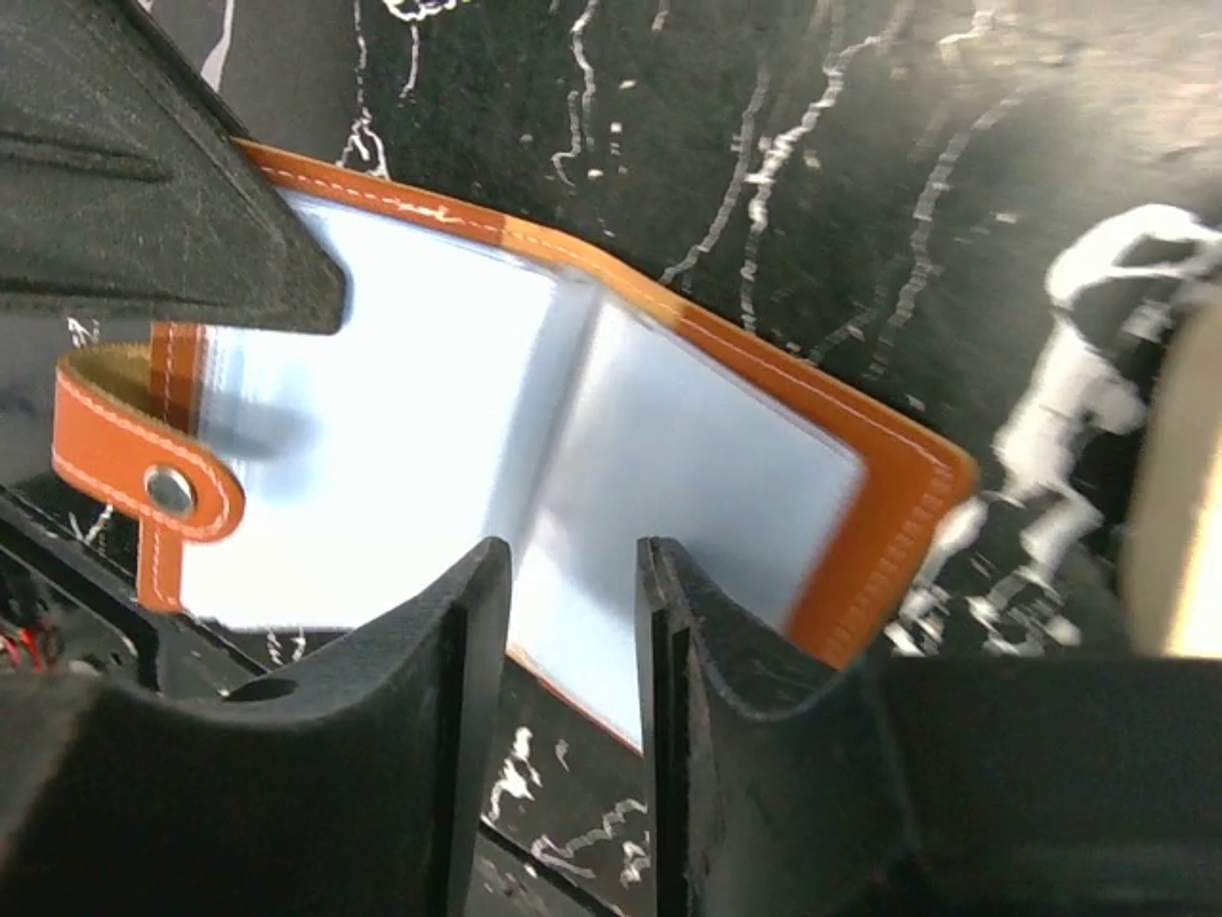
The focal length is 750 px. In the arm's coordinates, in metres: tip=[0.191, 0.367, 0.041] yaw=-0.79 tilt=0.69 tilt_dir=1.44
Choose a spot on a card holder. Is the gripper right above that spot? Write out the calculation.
Card holder: pixel (510, 386)
Spot straight below the gripper: (601, 525)
Gap right in the image ~ -0.017 m
Gap up in the image ~ 0.030 m
Image right, in the arm's axes = (cos(yaw), sin(yaw)) = (cos(-0.79), sin(-0.79)) = (0.704, -0.710)
Image up, in the arm's axes = (-sin(yaw), cos(yaw)) = (0.710, 0.704)
Move = gap right * image right + gap up * image up = -0.017 * (0.704, -0.710) + 0.030 * (0.710, 0.704) = (0.009, 0.033) m
Goal = tip + move = (0.191, 0.367) + (0.009, 0.033) = (0.200, 0.400) m
Distance to move = sqrt(0.009**2 + 0.033**2) = 0.034 m
Lined up (within 0.02 m)? 0.034 >= 0.02, so no
